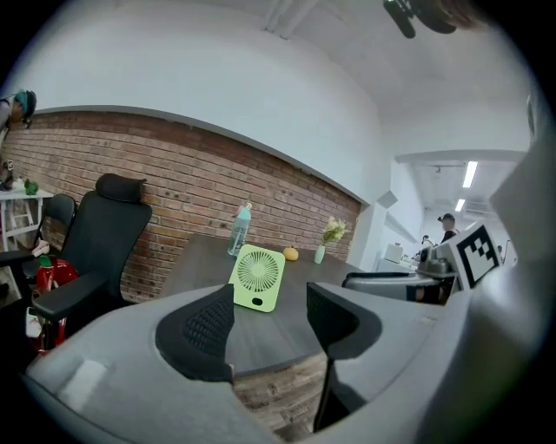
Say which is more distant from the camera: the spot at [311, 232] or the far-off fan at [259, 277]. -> spot at [311, 232]
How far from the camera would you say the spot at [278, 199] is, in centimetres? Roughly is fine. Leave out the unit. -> 101
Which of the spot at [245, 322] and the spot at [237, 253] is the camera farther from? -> spot at [237, 253]
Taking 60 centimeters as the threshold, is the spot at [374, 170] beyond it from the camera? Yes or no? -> Yes.
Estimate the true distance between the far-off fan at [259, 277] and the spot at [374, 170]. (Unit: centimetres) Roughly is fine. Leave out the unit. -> 185
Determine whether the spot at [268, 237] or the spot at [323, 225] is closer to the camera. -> spot at [268, 237]
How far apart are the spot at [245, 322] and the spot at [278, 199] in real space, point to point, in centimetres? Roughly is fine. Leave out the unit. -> 86
